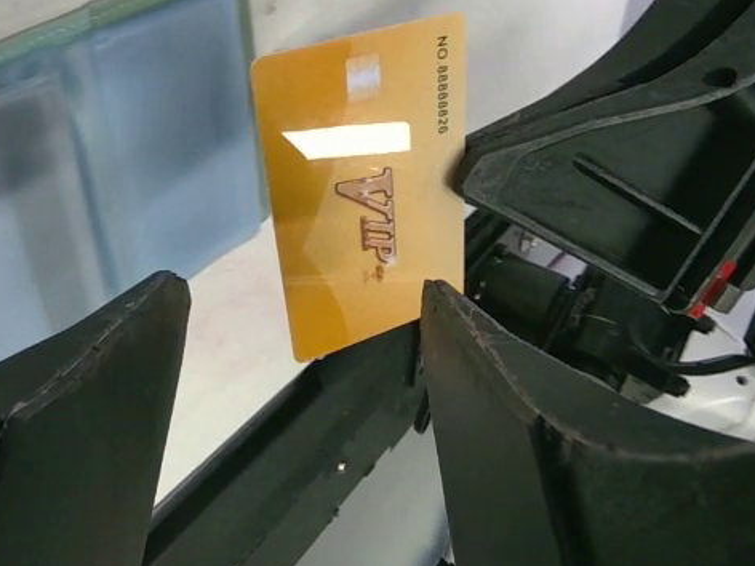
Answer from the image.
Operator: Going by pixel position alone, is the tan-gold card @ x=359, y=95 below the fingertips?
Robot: no
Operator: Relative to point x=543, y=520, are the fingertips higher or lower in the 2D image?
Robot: higher
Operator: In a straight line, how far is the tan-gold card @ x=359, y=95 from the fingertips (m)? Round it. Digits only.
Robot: 0.05
